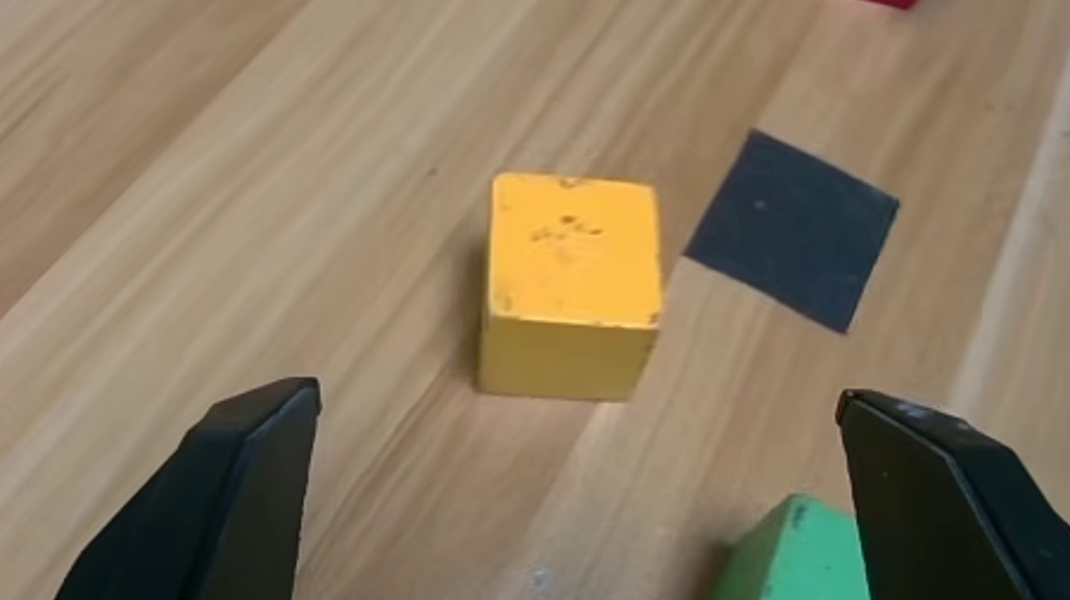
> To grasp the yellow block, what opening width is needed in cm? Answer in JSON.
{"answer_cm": 3.8}
